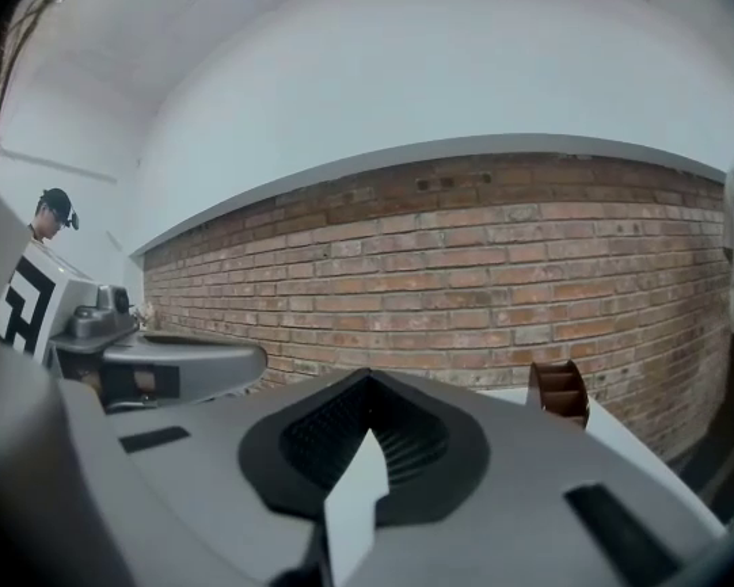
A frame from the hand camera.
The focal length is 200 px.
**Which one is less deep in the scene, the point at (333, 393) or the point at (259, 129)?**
the point at (333, 393)

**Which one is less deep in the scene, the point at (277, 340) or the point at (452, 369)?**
the point at (452, 369)

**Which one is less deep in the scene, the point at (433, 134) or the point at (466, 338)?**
the point at (433, 134)

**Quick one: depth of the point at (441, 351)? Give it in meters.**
0.571 meters

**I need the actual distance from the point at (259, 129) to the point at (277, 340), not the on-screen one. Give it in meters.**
0.792 meters

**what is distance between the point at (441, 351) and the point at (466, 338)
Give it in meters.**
0.081 meters

